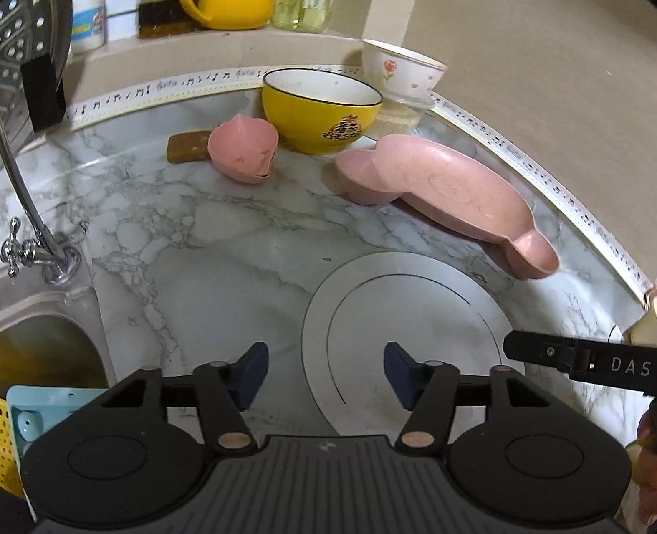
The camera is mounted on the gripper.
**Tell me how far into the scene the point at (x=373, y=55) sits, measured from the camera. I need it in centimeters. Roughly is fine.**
30 cm

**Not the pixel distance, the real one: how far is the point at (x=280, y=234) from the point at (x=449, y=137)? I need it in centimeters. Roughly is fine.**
29 cm

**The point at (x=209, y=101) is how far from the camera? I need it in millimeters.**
292 mm

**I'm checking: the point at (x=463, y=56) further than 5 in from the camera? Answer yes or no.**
Yes

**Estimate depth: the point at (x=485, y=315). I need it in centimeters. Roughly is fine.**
22 cm

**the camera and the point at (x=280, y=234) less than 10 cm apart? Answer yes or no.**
No

